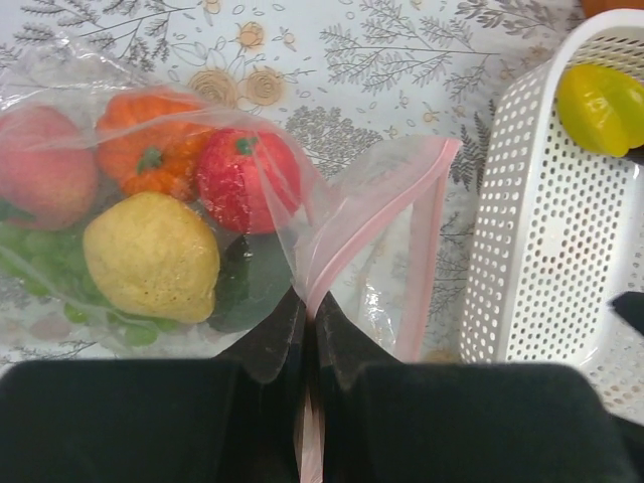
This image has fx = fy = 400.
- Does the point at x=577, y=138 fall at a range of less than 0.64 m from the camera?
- Yes
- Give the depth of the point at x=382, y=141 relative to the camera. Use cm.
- 34 cm
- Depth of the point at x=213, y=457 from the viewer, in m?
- 0.03 m
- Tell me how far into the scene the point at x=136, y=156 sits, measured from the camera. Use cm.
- 24 cm
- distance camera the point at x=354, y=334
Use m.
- 0.09 m
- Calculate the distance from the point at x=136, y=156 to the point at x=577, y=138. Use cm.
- 39 cm
